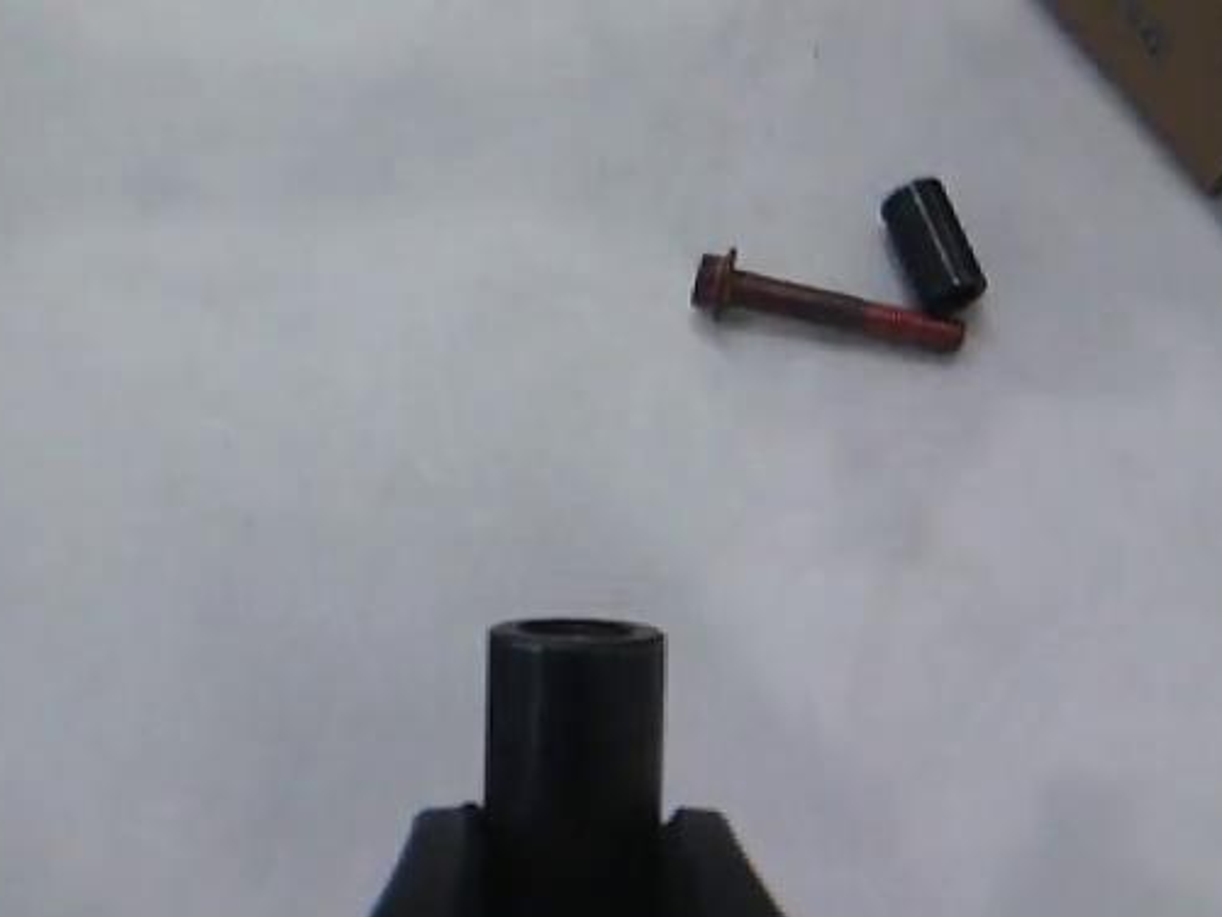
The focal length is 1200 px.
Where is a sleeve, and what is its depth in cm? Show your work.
Pixel: (574, 706)
Edges: (481, 808), (662, 810)
Size in pixels = sqrt((662 - 481)^2 + (810 - 808)^2) = 181 px
Actual size ≈ 1.7 cm
Depth = focal length * actual size / size in pixels = 1200 * 1.7 / 181 = 11.3 cm
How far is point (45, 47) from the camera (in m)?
0.408
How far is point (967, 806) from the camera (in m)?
0.300
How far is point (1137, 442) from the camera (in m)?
0.323
